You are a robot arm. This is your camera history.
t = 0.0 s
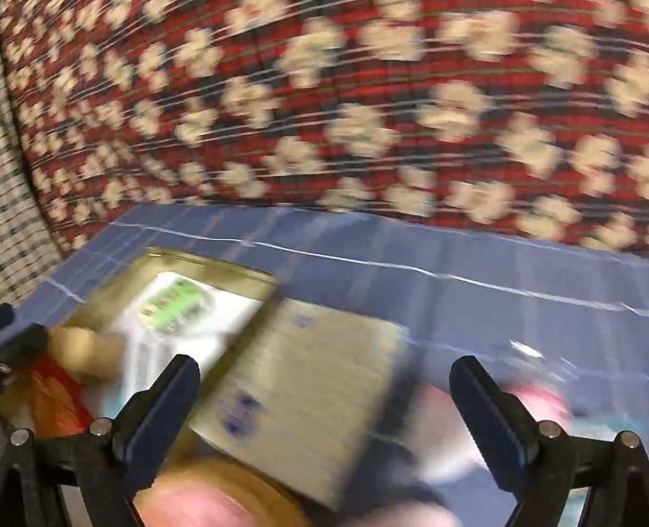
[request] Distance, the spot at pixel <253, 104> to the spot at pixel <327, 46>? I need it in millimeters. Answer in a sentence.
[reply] Going straight from the spot at pixel <253, 104> to the spot at pixel <327, 46> covers 124 mm.
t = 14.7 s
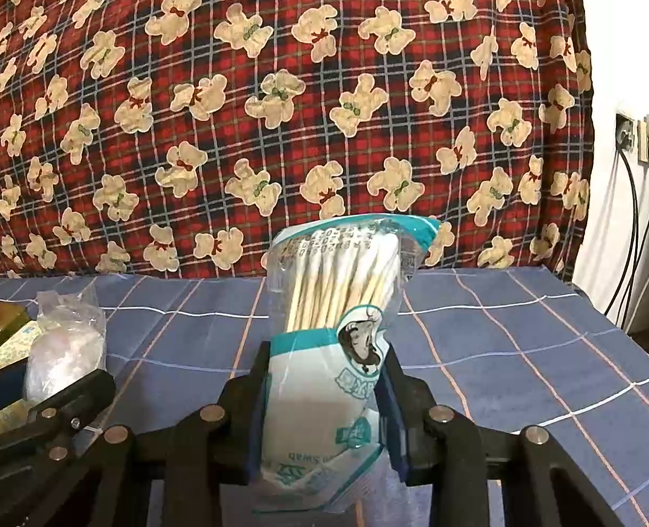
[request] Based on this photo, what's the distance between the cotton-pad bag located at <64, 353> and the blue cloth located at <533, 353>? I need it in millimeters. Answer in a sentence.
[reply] In the real scene, the cotton-pad bag located at <64, 353> and the blue cloth located at <533, 353> are separated by 363 mm, point to point.
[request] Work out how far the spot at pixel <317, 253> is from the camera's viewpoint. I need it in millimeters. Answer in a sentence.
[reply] The spot at pixel <317, 253> lies at roughly 114 mm from the camera.
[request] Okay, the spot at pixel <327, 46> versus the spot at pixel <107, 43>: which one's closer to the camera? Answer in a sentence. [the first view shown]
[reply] Of the spot at pixel <327, 46> and the spot at pixel <107, 43>, the lower depth value goes to the spot at pixel <327, 46>.
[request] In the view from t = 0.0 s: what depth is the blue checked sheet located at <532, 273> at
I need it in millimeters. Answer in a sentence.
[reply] From the lens, the blue checked sheet located at <532, 273> is about 316 mm away.
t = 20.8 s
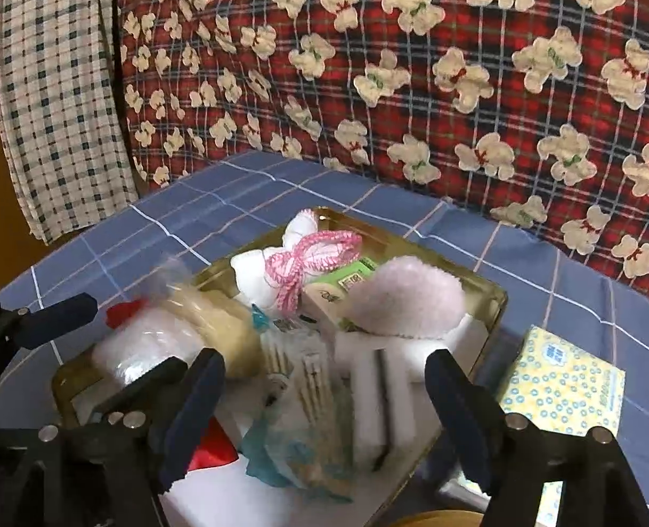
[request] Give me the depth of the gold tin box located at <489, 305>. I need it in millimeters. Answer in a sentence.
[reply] The gold tin box located at <489, 305> appears at a camera distance of 234 mm.
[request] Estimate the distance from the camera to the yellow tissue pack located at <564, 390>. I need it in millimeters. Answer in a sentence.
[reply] The z-distance from the camera to the yellow tissue pack located at <564, 390> is 147 mm.
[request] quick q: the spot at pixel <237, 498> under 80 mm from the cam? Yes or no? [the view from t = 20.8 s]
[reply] no
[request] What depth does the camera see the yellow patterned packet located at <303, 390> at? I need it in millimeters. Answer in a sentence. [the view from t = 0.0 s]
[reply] The scene depth at the yellow patterned packet located at <303, 390> is 186 mm.
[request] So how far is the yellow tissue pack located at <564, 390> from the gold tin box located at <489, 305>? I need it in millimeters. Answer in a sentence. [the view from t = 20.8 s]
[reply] A straight line from the yellow tissue pack located at <564, 390> to the gold tin box located at <489, 305> would be 99 mm long.
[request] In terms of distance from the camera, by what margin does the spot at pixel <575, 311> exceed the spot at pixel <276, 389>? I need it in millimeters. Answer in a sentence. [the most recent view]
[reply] From the camera, the spot at pixel <575, 311> is more distant than the spot at pixel <276, 389> by 92 mm.
